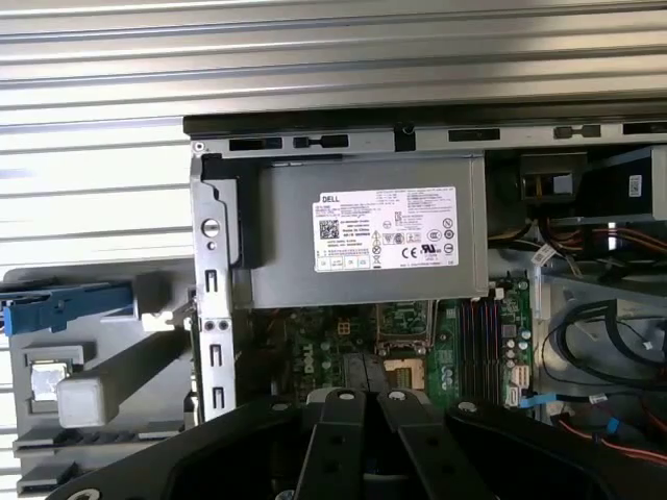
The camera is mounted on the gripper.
- At what distance from the camera does point column 523, row 285 appear?
- 14.4 inches
- Could you tell me how far apart point column 84, row 399 and point column 523, row 285 really are?
- 13.6 inches
- What's the camera's distance to point column 495, row 290?
- 13.8 inches
- How far do you reckon point column 513, row 301 is from point column 528, row 317?
- 0.8 inches
- distance camera point column 289, row 214
- 8.7 inches
